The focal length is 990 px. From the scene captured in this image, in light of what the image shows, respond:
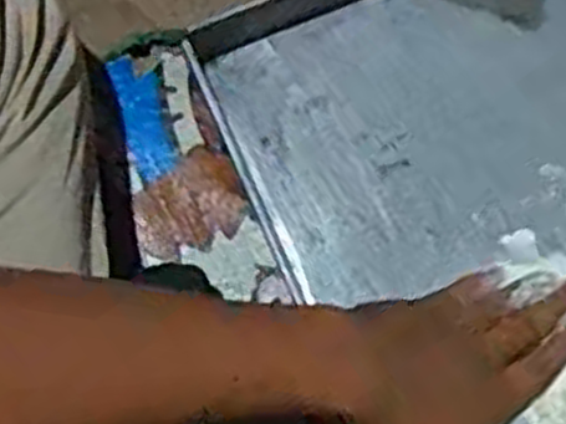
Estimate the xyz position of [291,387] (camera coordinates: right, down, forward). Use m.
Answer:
(0.003, 0.078, 0.455)

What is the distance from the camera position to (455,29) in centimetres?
64.0

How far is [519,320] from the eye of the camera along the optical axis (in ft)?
1.891

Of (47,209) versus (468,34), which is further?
(468,34)

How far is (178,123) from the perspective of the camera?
0.601 m

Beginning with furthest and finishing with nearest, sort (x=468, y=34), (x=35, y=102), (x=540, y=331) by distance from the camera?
(x=468, y=34) → (x=540, y=331) → (x=35, y=102)

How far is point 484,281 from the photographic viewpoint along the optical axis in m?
0.593

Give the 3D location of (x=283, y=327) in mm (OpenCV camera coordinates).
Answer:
(-1, 52, 464)

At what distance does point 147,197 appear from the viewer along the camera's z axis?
23.51 inches

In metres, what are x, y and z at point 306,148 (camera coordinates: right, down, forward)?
(0.014, -0.040, 0.619)

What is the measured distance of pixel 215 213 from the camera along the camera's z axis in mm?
600

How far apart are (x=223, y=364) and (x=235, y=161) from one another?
0.636 ft

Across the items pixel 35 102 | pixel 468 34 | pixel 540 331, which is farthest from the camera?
pixel 468 34

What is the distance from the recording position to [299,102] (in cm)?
62.4

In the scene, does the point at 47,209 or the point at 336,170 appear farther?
the point at 336,170

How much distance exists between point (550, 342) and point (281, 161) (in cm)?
18.1

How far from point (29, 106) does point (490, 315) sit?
0.280 metres

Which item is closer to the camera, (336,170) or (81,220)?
(81,220)

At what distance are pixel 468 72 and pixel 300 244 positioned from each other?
0.505ft

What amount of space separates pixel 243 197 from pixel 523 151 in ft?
0.568

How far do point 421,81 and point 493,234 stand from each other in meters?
0.104

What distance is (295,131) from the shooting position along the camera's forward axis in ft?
2.034

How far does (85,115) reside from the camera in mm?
495
